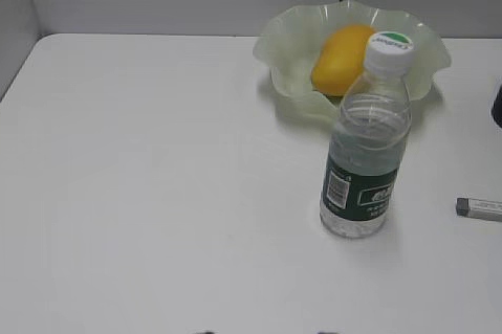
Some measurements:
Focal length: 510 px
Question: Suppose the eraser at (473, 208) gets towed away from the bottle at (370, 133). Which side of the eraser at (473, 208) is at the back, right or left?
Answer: left

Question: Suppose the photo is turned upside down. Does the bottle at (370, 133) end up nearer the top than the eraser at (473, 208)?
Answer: no

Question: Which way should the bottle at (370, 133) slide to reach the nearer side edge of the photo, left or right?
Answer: right

